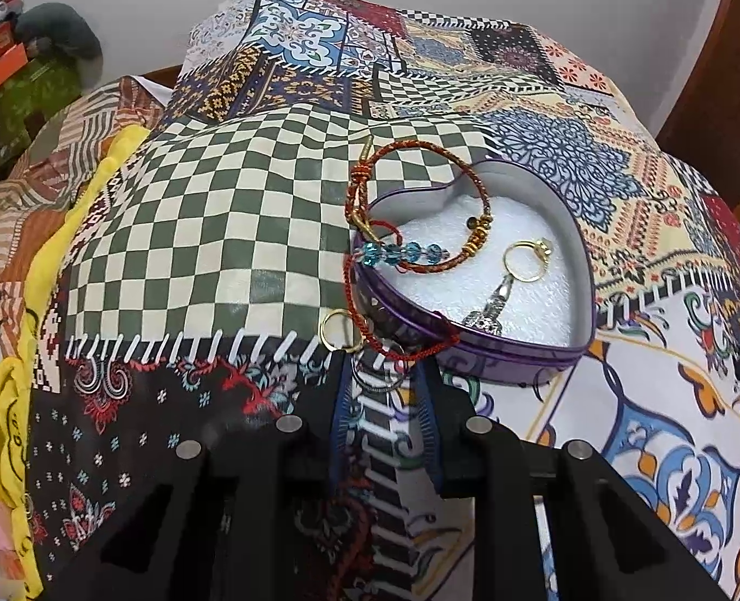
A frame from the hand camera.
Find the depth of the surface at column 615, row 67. 103.9 cm
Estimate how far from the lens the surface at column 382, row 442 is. 10.9 cm
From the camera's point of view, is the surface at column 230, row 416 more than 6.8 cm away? yep
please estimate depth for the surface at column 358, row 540 8.5 cm
